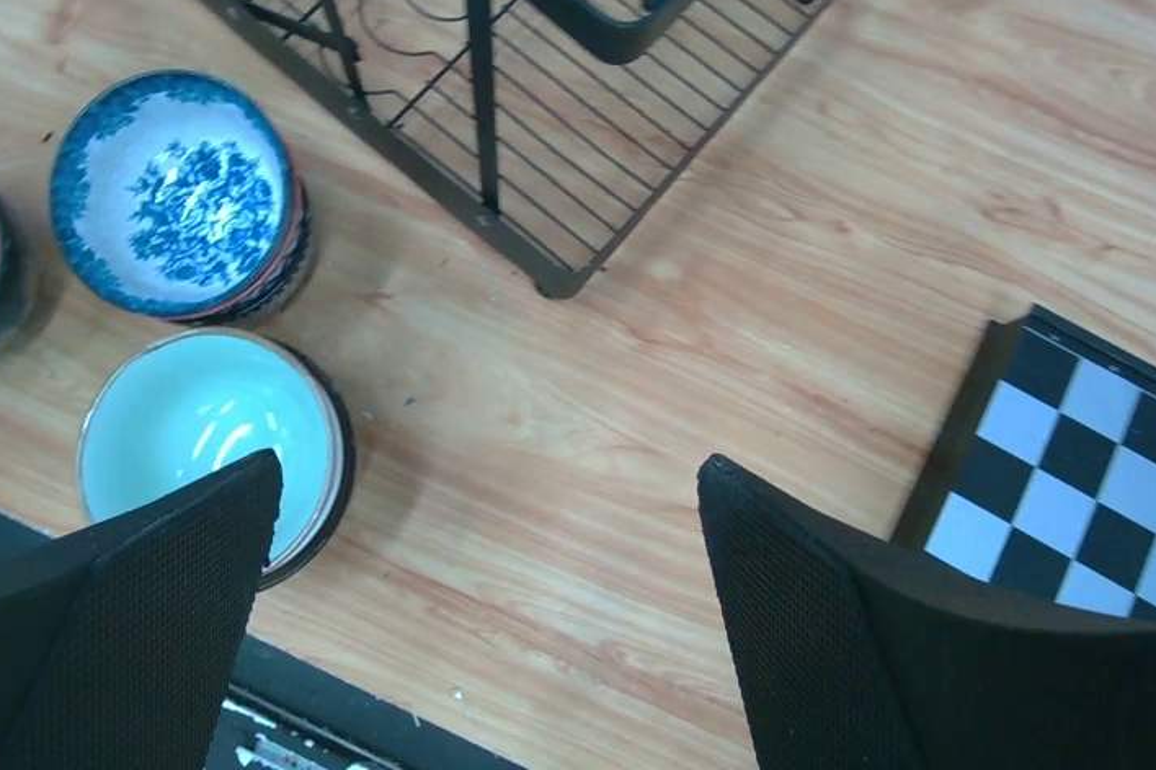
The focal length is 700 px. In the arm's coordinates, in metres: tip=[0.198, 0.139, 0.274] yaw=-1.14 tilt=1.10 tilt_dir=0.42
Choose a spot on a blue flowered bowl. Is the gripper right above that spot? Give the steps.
Blue flowered bowl: at (172, 190)
Spot straight below the gripper: (498, 512)
Gap right in the picture ≈ -0.176 m
Gap up in the picture ≈ 0.169 m
Picture right, in the arm's axes = (cos(yaw), sin(yaw)) = (cos(-1.14), sin(-1.14)) = (0.418, -0.909)
Picture up, in the arm's axes = (-sin(yaw), cos(yaw)) = (0.909, 0.418)
Move = gap right × picture right + gap up × picture up = -0.176 × (0.418, -0.909) + 0.169 × (0.909, 0.418) = (0.080, 0.231) m
New position = tip + move = (0.198, 0.139) + (0.080, 0.231) = (0.278, 0.370) m
Distance to move = √(0.080² + 0.231²) = 0.244 m
Lined up (within 0.02 m)? 0.244 ≥ 0.02, so no
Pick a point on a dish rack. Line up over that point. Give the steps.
Dish rack: at (542, 97)
Spot straight below the gripper: (498, 512)
Gap right in the picture ≈ 0.028 m
Gap up in the picture ≈ 0.264 m
Picture right, in the arm's axes = (cos(yaw), sin(yaw)) = (cos(-1.14), sin(-1.14)) = (0.418, -0.909)
Picture up, in the arm's axes = (-sin(yaw), cos(yaw)) = (0.909, 0.418)
Move = gap right × picture right + gap up × picture up = 0.028 × (0.418, -0.909) + 0.264 × (0.909, 0.418) = (0.252, 0.085) m
New position = tip + move = (0.198, 0.139) + (0.252, 0.085) = (0.450, 0.224) m
Distance to move = √(0.252² + 0.085²) = 0.266 m
Lined up already (within 0.02 m)? 0.266 ≥ 0.02, so no
